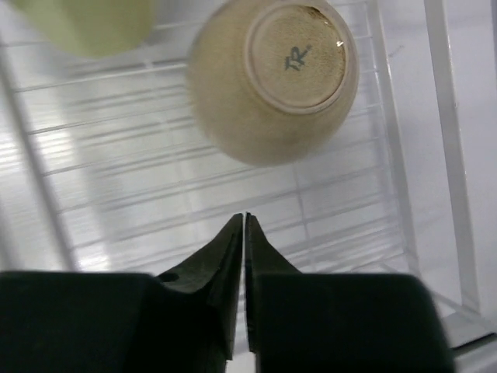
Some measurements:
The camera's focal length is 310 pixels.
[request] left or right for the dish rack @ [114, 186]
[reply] Left.
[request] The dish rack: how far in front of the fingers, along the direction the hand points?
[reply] 75 mm.
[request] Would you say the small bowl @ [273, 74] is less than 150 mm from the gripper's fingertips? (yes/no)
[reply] Yes.
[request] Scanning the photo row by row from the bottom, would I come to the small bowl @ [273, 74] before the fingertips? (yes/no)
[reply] No.
